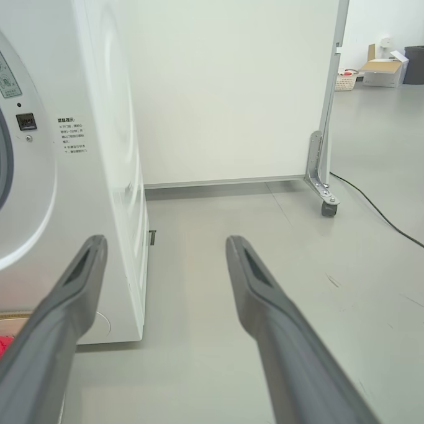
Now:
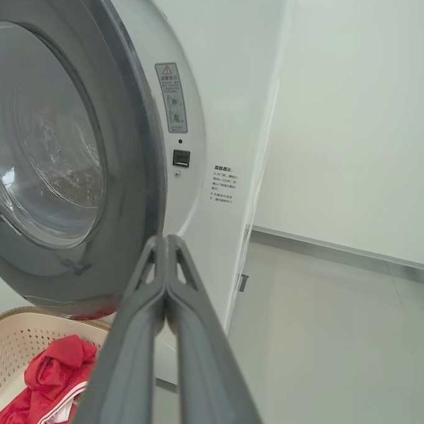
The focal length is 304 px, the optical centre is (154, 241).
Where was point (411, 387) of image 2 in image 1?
[303, 274]
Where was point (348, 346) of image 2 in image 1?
hidden
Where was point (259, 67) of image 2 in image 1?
[61, 14]
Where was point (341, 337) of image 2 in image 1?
hidden
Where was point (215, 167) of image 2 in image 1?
[58, 121]
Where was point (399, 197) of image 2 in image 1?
[257, 123]
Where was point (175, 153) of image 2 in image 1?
[19, 117]
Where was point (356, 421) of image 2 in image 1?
hidden
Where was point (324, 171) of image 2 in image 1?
[191, 116]
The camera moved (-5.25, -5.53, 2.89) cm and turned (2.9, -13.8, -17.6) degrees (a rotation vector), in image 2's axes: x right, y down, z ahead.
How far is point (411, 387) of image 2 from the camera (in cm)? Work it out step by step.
Same point in image 1: (303, 274)
Lens distortion: too large to triangulate
Depth by eye ≈ 62.6 cm
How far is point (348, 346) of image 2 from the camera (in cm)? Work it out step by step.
Same point in image 1: hidden, so can't triangulate
Depth by eye ≈ 72.5 cm
